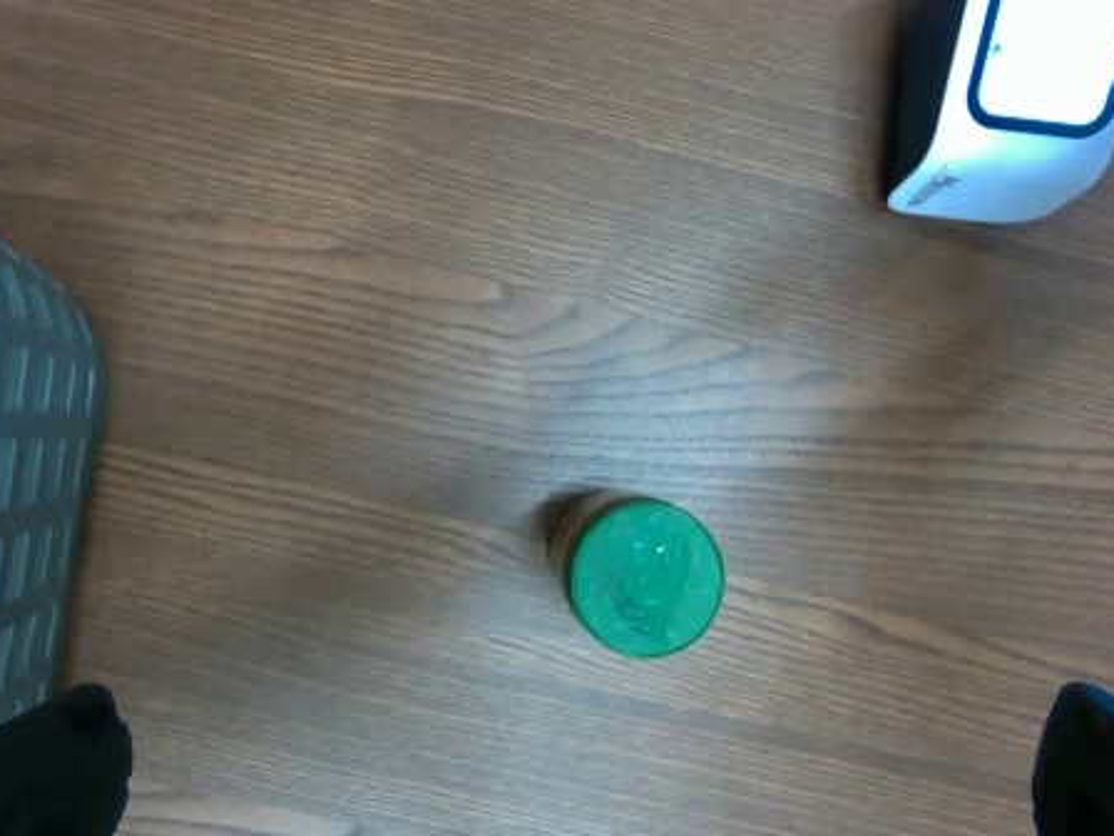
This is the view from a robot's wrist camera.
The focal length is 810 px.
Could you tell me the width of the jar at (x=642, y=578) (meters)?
Roughly 0.065 m.
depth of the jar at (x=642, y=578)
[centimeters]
33.4 cm, roughly.
